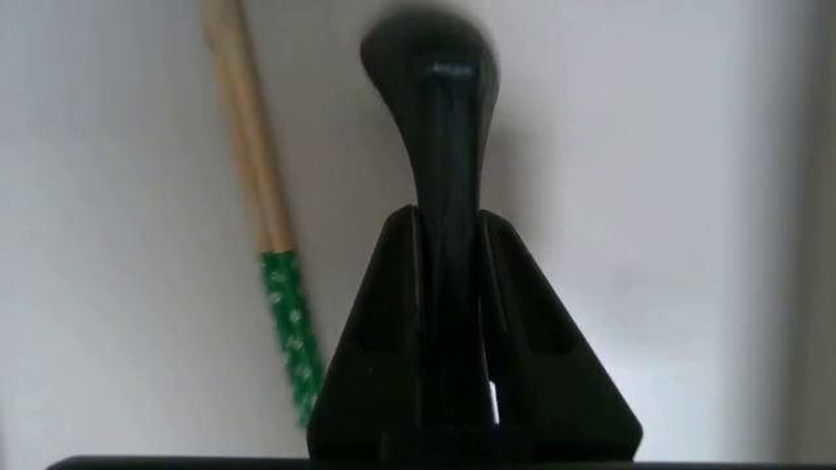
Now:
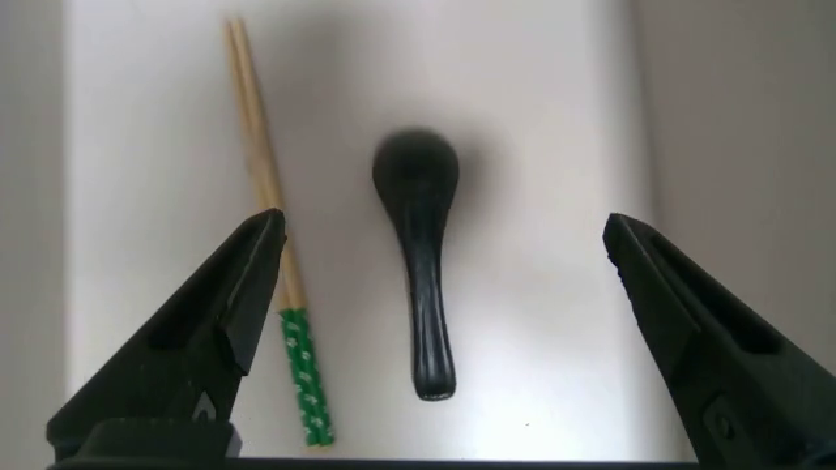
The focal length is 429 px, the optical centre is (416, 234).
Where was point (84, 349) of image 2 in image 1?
out of view
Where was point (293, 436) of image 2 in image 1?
[275, 404]
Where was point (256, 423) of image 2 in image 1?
[226, 388]
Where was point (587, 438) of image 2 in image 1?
[656, 421]
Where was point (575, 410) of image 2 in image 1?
[645, 387]
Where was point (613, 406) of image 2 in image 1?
[696, 384]
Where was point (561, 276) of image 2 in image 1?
[650, 211]
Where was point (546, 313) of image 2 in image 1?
[622, 261]
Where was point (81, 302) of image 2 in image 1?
out of view
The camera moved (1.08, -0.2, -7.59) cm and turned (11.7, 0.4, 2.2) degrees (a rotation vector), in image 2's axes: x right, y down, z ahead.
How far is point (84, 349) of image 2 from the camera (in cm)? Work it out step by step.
Match in image 1: out of view, so can't triangulate
Estimated depth ~ 22.9 cm
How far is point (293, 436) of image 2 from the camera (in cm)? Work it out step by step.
Match in image 1: (275, 404)
Lens distortion: small
Without the rotation = (275, 404) rotated by (-11.7, -0.4, -2.2) degrees = (265, 523)
Parallax in y = 523 - 436 = 87 px
Pixels from centre = 523 - 234 = 289 px
Depth = (focal length * move down - pixels from centre * move ahead) / parallax = (429 * (-0.2) - 289 * (-7.59)) / 87 = (-85.8 - (-2193.51)) / 87 = 2107.71 / 87 = 24.2 cm
